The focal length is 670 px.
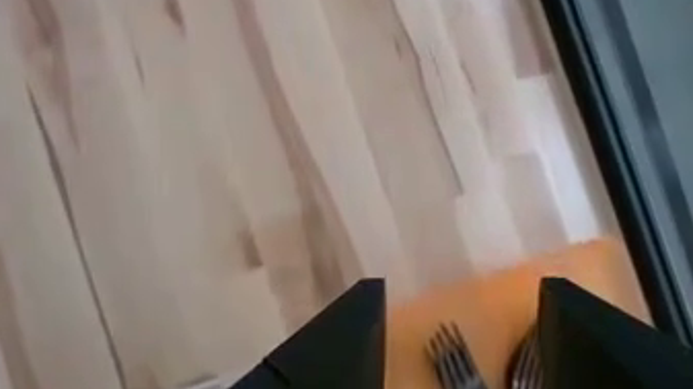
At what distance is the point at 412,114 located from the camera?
441 millimetres

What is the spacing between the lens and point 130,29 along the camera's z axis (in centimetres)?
38.1

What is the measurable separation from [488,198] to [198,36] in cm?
21.1

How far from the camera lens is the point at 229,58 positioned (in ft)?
1.31

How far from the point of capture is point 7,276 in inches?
13.11

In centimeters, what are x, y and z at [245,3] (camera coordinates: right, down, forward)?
(-5.9, -11.5, 41.2)

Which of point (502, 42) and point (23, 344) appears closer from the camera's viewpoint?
point (23, 344)

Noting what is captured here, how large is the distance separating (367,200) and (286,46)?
4.17 inches

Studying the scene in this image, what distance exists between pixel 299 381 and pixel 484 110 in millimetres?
415

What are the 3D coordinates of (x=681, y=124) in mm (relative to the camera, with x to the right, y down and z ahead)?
(957, -200, 1828)

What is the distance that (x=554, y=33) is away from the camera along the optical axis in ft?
1.65

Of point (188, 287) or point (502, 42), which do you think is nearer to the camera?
point (188, 287)

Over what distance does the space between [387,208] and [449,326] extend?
0.08 metres

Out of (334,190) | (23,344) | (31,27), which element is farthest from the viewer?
(334,190)

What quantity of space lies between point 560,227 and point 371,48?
0.604 feet

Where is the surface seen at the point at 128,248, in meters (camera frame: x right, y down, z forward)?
(-0.111, 0.028, 0.357)

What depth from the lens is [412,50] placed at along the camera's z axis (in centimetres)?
45.2

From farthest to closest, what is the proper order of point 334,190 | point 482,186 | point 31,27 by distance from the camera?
1. point 482,186
2. point 334,190
3. point 31,27

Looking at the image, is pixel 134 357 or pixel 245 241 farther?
pixel 245 241

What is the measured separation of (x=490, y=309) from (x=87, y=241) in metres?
0.24

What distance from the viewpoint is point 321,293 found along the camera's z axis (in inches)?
15.41

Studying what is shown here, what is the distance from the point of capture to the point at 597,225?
0.48 meters

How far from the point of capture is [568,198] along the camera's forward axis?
0.48 metres
